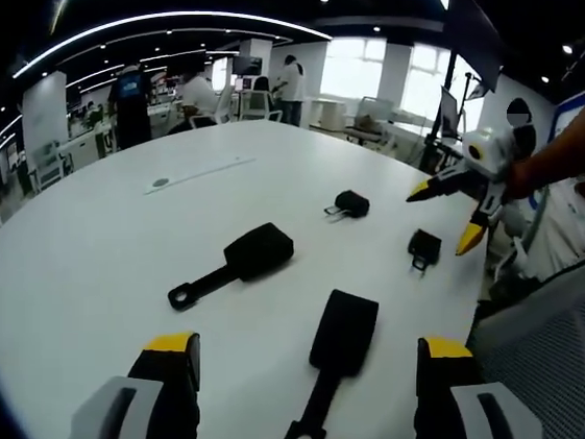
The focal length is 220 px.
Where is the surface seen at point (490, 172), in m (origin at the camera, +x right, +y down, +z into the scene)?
(0.282, -0.075, 0.218)

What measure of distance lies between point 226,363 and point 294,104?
4.060 metres

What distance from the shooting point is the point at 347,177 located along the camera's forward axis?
20.71 inches

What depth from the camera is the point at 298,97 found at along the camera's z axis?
3548mm

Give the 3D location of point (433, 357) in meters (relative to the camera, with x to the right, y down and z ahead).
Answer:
(0.061, 0.059, 0.068)

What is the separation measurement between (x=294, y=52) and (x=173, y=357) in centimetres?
723.5

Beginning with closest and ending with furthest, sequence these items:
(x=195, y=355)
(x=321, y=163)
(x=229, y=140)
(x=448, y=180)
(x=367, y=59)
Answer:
1. (x=195, y=355)
2. (x=448, y=180)
3. (x=321, y=163)
4. (x=229, y=140)
5. (x=367, y=59)

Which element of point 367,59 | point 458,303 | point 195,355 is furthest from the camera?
point 367,59

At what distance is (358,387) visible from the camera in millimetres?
147

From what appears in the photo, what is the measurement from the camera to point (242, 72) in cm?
417.6

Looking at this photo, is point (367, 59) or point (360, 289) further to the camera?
point (367, 59)

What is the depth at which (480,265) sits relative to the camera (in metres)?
0.285

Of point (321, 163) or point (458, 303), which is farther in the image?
point (321, 163)

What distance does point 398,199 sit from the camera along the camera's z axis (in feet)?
1.504

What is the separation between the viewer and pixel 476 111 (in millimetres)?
2696

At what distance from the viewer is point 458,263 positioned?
28.9cm

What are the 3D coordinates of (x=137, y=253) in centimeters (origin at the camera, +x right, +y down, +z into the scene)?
(-22.7, 4.5, 26.1)

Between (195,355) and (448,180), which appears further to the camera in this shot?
(448,180)

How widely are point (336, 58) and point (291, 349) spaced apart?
636.7cm

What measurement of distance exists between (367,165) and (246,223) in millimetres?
454

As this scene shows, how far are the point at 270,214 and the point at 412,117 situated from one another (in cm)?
509.2

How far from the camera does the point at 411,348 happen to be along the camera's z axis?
17.6cm

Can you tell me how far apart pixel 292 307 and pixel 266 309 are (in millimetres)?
28
